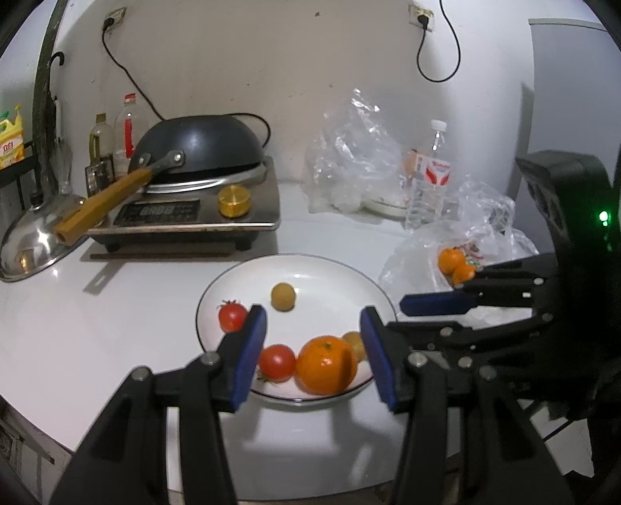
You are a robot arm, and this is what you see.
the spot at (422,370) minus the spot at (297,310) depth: -174 millimeters.
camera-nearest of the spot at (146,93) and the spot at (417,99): The spot at (146,93).
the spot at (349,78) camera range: 561 millimeters.
